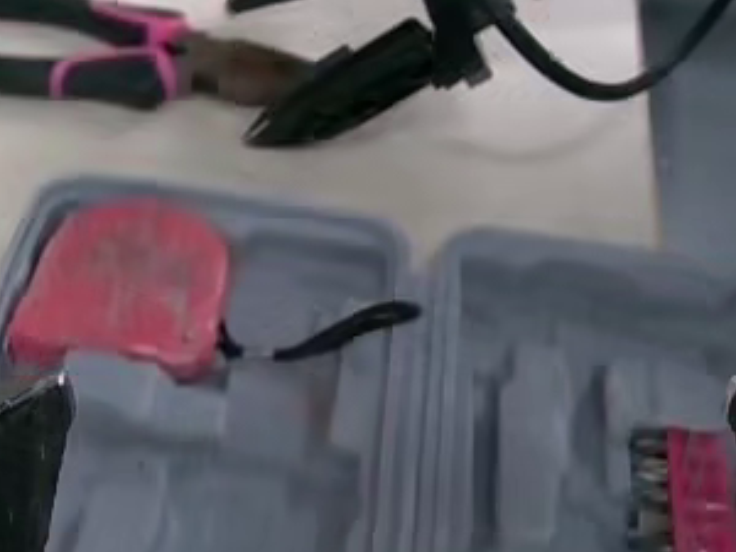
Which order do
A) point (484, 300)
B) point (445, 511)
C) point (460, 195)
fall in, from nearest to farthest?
point (445, 511) < point (484, 300) < point (460, 195)

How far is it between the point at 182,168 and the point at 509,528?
0.171 m

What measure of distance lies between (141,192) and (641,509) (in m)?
0.178

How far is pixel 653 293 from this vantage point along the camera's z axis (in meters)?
0.307

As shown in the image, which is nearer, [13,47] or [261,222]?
[261,222]

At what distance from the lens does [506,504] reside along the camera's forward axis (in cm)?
25.6

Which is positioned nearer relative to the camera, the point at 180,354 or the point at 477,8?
the point at 180,354

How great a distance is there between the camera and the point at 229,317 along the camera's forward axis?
295mm

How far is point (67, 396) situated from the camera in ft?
0.318

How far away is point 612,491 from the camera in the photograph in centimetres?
26.7

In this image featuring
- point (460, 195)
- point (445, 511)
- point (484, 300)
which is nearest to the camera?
point (445, 511)

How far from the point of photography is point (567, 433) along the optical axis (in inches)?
10.72

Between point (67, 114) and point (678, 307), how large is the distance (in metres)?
0.222

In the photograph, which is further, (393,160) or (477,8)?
(393,160)

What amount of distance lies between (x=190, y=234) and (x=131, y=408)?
2.33 inches

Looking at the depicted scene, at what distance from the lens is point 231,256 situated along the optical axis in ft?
1.011

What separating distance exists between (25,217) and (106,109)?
75 mm

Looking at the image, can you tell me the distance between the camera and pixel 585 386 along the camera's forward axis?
0.287 metres

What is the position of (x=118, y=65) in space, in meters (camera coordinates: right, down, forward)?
(-0.091, -0.077, 0.353)

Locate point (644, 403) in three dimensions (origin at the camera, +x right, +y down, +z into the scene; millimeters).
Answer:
(78, 36, 279)

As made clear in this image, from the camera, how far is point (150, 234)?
0.293 m

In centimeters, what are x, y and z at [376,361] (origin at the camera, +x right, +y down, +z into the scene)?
(0.2, 2.5, 28.0)

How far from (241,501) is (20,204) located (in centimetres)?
13.7
